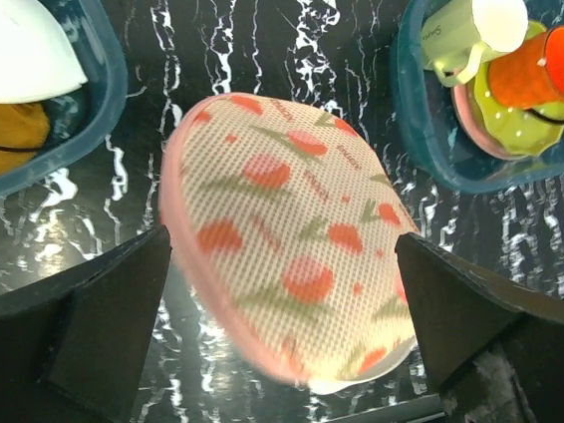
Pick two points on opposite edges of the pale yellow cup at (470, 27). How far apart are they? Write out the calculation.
Real size ≈ 7.8 cm
Edges: (452, 1), (492, 59)
Size in the image = √((492 - 452)² + (59 - 1)²) = 70 px
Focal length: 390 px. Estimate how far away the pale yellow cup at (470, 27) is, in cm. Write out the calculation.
Depth = focal length · real size / size in the image = 390 · 7.8 / 70 = 43.5 cm
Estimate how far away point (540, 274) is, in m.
0.608
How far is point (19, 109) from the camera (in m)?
0.332
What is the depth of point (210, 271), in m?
0.170
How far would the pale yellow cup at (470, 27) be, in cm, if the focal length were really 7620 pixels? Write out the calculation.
Depth = focal length · real size / size in the image = 7620 · 7.8 / 70 = 849.1 cm
